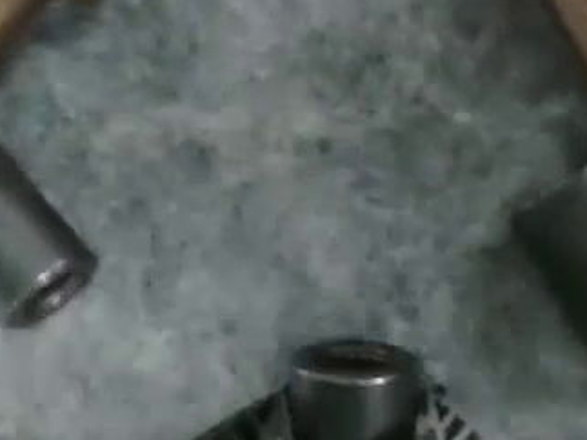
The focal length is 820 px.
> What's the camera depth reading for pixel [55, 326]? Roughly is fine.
From the lens, pixel [55, 326] is about 14 centimeters away.
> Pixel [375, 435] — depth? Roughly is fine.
Relative to the camera, pixel [375, 435] sits at a depth of 11 centimeters.
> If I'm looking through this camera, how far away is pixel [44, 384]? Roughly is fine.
Along the camera's viewing axis, pixel [44, 384] is 14 centimeters out.
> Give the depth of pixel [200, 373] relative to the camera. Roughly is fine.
Measured from the camera, pixel [200, 373] is 14 centimeters away.
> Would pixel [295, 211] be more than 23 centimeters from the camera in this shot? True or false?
False
